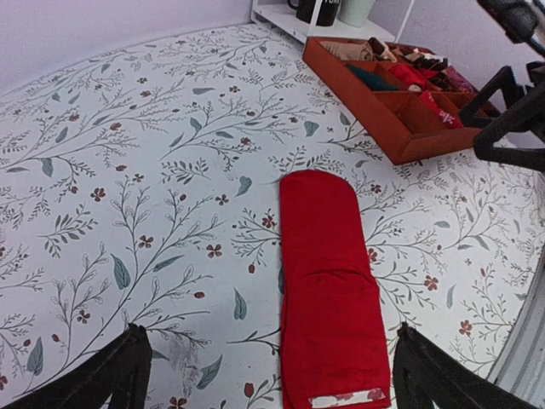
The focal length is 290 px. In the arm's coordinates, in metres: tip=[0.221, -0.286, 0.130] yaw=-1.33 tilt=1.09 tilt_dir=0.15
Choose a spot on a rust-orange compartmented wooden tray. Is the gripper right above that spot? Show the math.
Rust-orange compartmented wooden tray: pixel (401, 141)
Spot straight below the gripper: (243, 368)
Error right in the image ≈ 0.176 m
Error up in the image ≈ 0.239 m
Image right, in the arm's axes = (cos(yaw), sin(yaw)) = (cos(-1.33), sin(-1.33)) = (0.238, -0.971)
Image up, in the arm's axes = (-sin(yaw), cos(yaw)) = (0.971, 0.238)
Move = error right · image right + error up · image up = 0.176 · (0.238, -0.971) + 0.239 · (0.971, 0.238) = (0.274, -0.114) m
Goal = tip + move = (0.221, -0.286) + (0.274, -0.114) = (0.495, -0.400) m
Length of the move = √(0.274² + (-0.114)²) = 0.297 m
Lined up (within 0.02 m)? 0.297 ≥ 0.02, so no
